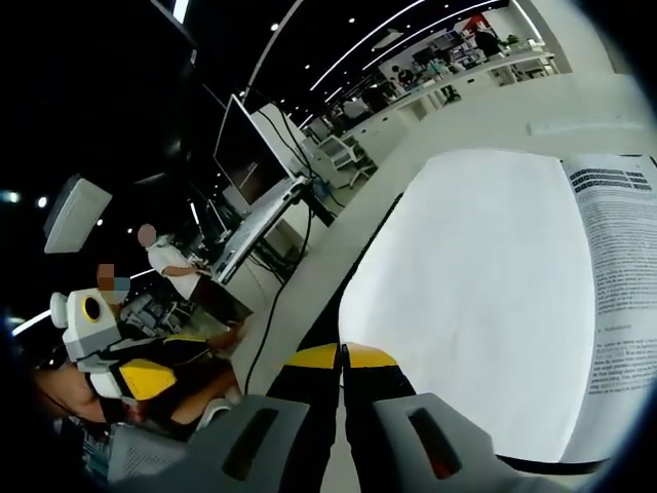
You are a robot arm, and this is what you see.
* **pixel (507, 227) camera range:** 5.8in.
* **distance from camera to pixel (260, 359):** 11.6in.
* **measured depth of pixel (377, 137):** 94.0in.
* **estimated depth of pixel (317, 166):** 136.0in.
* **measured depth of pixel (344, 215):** 20.0in.
